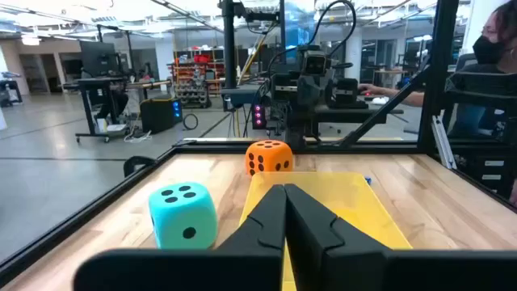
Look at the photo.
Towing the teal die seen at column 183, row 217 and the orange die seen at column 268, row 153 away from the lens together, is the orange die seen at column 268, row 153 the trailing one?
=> no
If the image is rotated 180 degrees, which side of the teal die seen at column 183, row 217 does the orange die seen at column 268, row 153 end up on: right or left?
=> left
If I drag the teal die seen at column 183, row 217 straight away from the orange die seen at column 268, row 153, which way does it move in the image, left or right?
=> left
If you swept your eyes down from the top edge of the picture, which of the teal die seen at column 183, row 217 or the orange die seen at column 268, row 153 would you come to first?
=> the orange die
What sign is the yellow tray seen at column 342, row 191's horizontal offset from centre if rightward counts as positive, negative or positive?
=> positive
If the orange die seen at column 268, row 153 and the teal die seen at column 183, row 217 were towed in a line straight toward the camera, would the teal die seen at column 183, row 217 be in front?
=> yes
